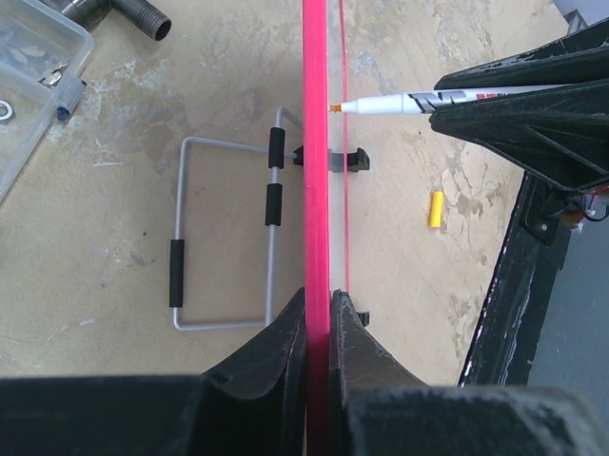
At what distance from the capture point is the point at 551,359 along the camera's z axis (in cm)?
53.1

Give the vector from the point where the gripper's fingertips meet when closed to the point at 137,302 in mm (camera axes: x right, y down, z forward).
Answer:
(-130, 30, 168)

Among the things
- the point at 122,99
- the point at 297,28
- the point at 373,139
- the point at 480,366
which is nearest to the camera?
the point at 122,99

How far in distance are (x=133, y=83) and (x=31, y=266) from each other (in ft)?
0.49

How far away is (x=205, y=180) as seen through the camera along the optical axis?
345 mm

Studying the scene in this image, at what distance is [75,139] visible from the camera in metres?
0.31

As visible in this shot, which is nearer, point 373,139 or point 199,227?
point 199,227

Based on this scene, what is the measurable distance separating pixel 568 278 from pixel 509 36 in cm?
36.1

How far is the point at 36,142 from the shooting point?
289 mm

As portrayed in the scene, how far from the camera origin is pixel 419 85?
0.46m

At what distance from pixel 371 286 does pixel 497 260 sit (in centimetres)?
20.4

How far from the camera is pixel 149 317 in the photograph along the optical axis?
319 mm

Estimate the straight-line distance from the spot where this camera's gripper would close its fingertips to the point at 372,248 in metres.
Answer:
0.28

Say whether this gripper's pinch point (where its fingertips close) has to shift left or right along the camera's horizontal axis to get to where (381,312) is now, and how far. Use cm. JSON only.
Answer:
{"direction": "right", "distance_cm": 7.2}

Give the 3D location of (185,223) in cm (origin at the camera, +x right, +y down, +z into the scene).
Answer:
(-9.4, -0.3, 33.5)

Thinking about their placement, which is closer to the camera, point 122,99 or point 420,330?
point 122,99

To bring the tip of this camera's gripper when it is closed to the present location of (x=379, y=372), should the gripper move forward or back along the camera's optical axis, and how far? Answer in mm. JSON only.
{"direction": "back", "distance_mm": 72}

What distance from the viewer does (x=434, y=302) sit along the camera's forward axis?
0.45m

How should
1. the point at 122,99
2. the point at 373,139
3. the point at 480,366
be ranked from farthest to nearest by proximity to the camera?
1. the point at 480,366
2. the point at 373,139
3. the point at 122,99

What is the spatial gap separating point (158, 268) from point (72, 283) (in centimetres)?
5.6

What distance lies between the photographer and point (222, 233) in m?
0.35

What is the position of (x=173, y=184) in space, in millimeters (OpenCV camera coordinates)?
(-102, -34, 333)

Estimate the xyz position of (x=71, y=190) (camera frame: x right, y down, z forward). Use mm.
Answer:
(-162, -26, 303)

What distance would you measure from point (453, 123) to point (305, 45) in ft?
0.29

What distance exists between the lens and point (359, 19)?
0.43 m

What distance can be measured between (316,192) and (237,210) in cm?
25.7

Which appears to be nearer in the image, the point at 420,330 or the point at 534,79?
the point at 534,79
